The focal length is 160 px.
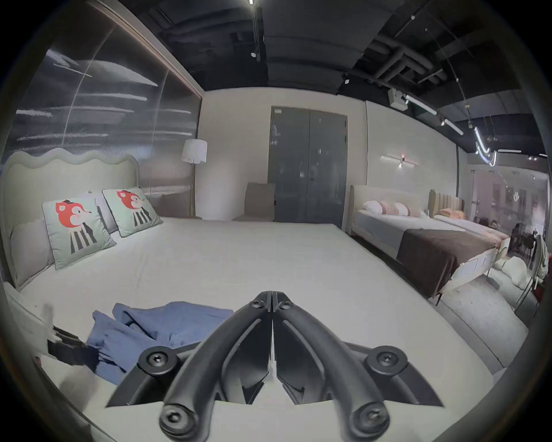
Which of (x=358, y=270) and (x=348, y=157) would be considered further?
(x=348, y=157)

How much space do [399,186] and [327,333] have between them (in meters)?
3.829

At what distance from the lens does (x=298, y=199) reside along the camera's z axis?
2873 millimetres

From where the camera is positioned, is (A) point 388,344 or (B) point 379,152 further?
(B) point 379,152

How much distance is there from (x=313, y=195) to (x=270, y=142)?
1.213 m

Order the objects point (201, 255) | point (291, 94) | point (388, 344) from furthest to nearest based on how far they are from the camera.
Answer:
point (291, 94), point (201, 255), point (388, 344)

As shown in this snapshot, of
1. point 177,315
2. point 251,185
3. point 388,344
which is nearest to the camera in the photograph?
point 388,344

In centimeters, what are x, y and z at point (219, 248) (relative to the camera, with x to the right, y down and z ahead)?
(-27.7, 12.8, 76.0)

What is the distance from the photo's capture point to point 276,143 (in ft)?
8.705

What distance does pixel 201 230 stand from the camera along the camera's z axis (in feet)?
3.352

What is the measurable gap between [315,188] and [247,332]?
2.936 metres

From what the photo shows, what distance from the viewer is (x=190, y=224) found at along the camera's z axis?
114.9 cm

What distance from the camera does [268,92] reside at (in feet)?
7.978

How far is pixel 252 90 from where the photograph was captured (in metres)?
2.417

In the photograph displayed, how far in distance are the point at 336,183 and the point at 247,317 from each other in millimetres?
3055

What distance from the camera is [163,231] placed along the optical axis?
93.6 centimetres

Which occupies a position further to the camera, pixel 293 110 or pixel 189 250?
pixel 293 110

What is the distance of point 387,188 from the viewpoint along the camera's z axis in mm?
2663

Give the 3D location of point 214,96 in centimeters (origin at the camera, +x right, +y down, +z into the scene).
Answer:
(-120.6, -244.1, 242.5)

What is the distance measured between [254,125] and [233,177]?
1.023 meters

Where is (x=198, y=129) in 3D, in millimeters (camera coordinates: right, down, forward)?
(-1468, -1748, 2547)

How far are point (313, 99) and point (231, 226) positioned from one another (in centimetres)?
284.4

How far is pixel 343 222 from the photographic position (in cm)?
297.8
